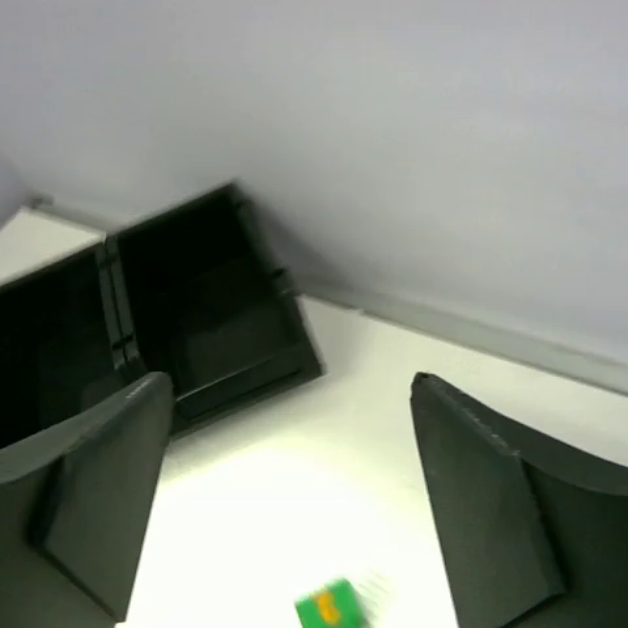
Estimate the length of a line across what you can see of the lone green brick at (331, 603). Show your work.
Actual size ≈ 3.4 cm
Edge pixels: (296, 603), (360, 603)
Apparent size = 360 − 296 = 64 px
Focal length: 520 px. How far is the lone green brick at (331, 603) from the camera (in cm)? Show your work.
Distance = focal length × actual size / apparent size = 520 × 3.4 / 64 = 27.6 cm
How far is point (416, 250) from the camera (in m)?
0.378
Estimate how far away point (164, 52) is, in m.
0.356
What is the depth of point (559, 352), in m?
0.365
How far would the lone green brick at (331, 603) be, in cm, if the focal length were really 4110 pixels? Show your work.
Distance = focal length × actual size / apparent size = 4110 × 3.4 / 64 = 218.3 cm
